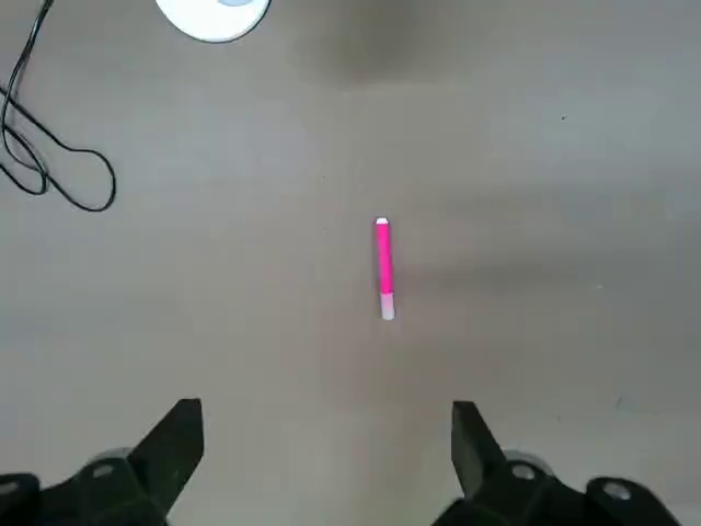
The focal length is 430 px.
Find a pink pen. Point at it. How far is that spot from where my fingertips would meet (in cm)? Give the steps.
Where the fingertips would meet: at (330, 407), depth ≈ 15.6 cm
Pink pen: at (383, 269), depth ≈ 54.7 cm
Forward = object depth - fingertip depth = 54.7 - 15.6 = 39.1 cm
Right of the fingertips ≈ 4.9 cm
Down from the fingertips ≈ -5.1 cm
Total distance = √(forward² + right² + down²) = √(39.1² + 4.9² + (-5.1)²) = 39.7 cm
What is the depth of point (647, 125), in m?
0.51
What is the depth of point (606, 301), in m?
0.56
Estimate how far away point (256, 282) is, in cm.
56.2
